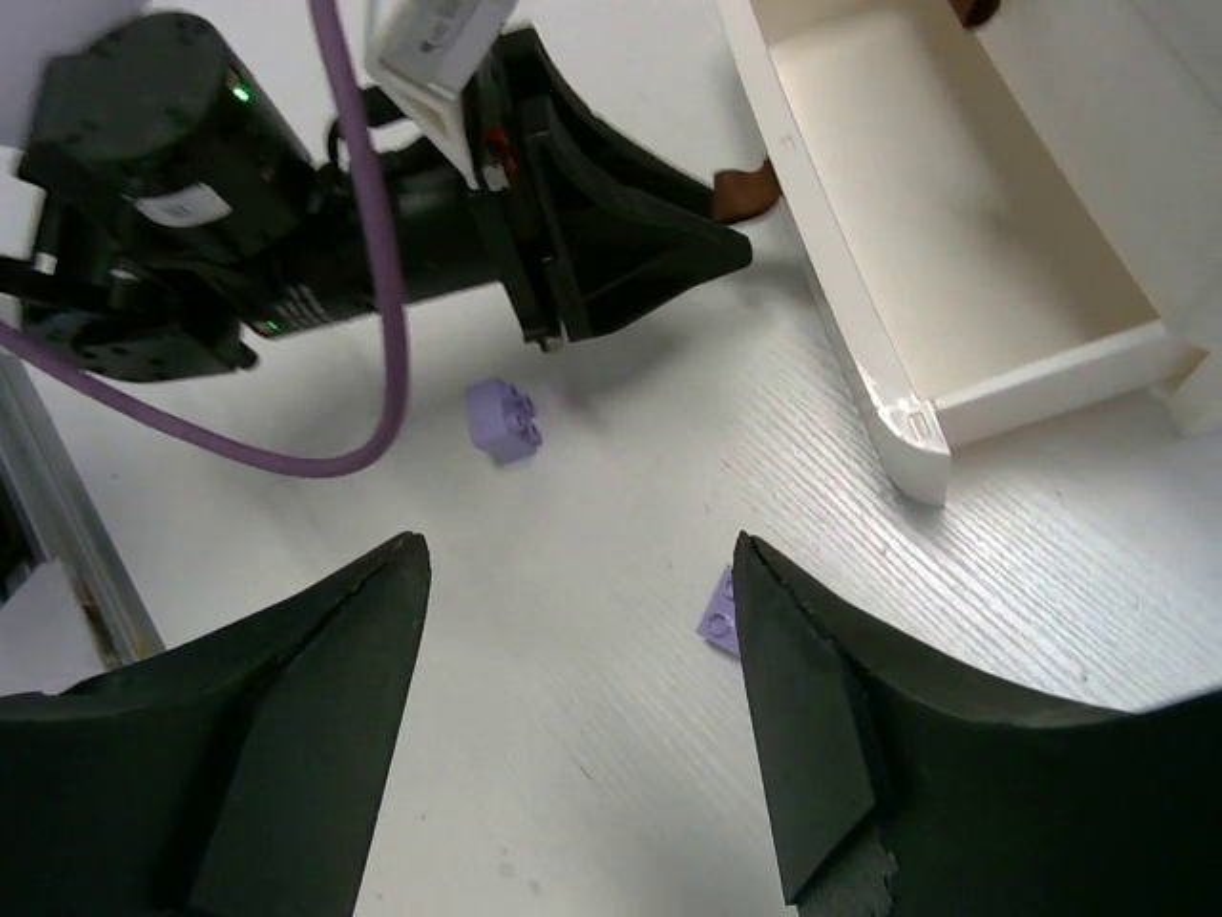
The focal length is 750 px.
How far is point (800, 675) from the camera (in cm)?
10.0
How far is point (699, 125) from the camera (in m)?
0.40
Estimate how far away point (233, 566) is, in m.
0.44
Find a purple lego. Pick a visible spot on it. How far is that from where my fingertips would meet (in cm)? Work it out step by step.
Where the fingertips would meet: pixel (579, 553), depth ≈ 14.9 cm
Purple lego: pixel (506, 434), depth ≈ 35.7 cm
Ahead = object depth - fingertip depth = 35.7 - 14.9 = 20.8 cm
Right of the fingertips ≈ -4.4 cm
Down from the fingertips ≈ -3.3 cm
Distance = sqrt(ahead^2 + right^2 + down^2) = sqrt(20.8^2 + (-4.4)^2 + (-3.3)^2) = 21.5 cm
